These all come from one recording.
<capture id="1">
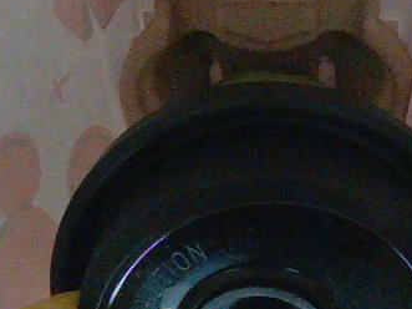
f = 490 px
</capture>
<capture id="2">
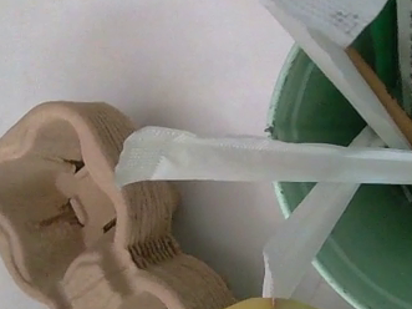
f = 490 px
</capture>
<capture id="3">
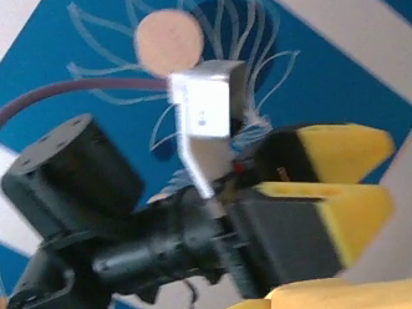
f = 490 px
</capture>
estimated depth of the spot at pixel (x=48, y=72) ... 73.2 centimeters
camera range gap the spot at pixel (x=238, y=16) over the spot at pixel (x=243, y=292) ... 49.9 centimeters
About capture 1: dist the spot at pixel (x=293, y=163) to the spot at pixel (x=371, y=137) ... 1.7 centimeters
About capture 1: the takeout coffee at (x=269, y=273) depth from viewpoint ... 7.8 centimeters
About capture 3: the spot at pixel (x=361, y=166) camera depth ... 32.8 centimeters
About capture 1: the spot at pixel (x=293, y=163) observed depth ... 7.9 centimeters
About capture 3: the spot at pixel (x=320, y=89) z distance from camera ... 79.7 centimeters
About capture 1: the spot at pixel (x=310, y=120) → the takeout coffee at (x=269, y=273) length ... 2.7 centimeters
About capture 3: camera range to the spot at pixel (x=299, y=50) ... 78.1 centimeters
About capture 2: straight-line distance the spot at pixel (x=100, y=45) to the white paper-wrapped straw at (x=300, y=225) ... 28.8 centimeters
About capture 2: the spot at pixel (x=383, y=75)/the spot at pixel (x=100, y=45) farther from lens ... the spot at pixel (x=100, y=45)
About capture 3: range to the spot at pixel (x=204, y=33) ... 75.6 centimeters
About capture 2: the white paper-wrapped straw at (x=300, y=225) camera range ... 11.1 centimeters
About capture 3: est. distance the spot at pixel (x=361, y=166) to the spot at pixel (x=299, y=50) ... 48.9 centimeters
